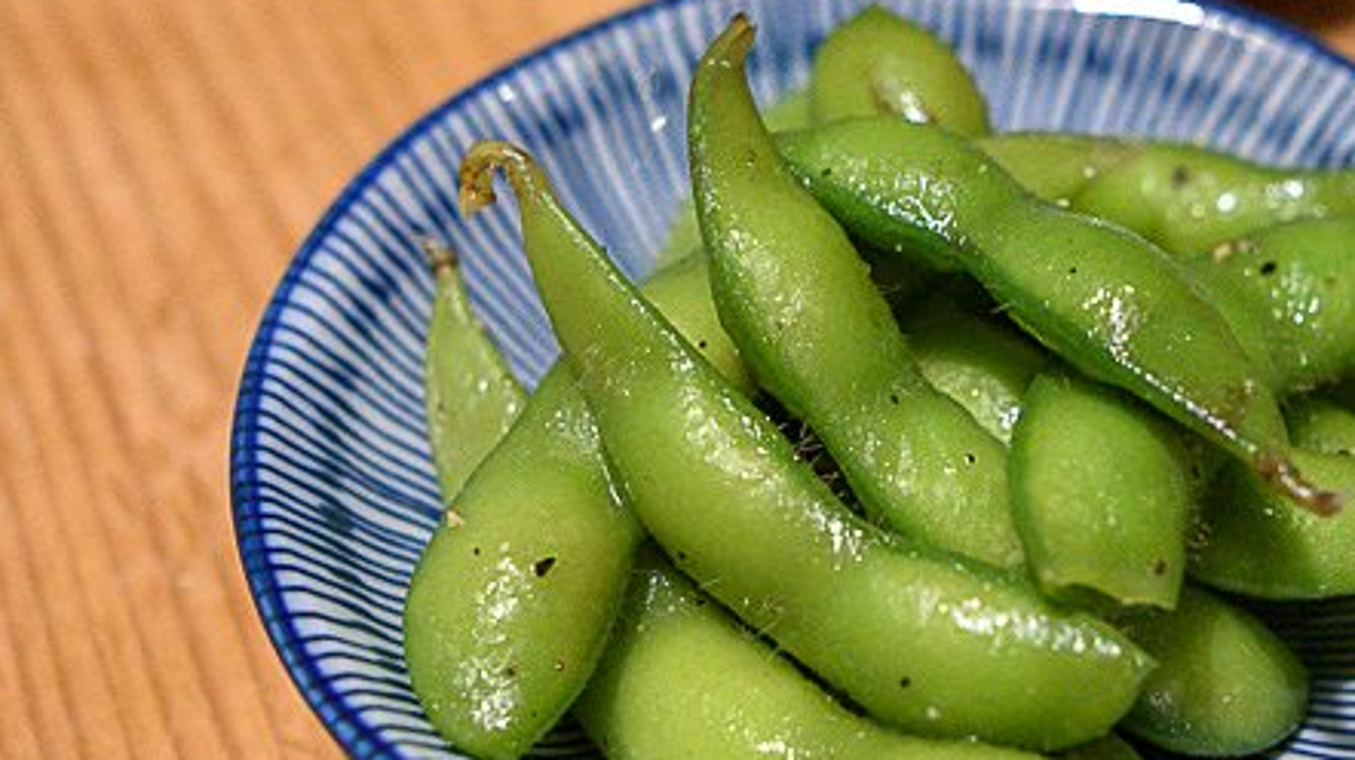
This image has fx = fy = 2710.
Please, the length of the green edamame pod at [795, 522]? 6.5 centimetres
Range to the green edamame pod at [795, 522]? 21.4 centimetres
